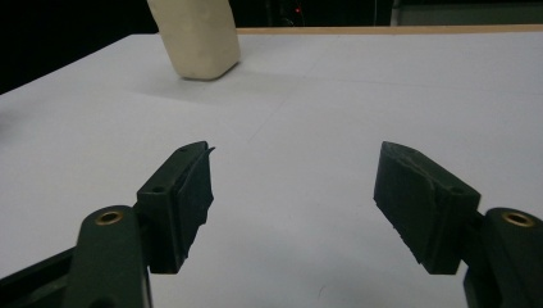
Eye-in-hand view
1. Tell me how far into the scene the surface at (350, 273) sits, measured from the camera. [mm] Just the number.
153
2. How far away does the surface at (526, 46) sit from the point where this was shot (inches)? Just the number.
12.3
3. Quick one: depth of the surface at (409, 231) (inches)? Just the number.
3.2
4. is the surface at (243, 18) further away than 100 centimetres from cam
Yes.
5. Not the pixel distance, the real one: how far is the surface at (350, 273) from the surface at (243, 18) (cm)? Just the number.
181.8
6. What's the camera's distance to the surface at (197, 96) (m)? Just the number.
0.353
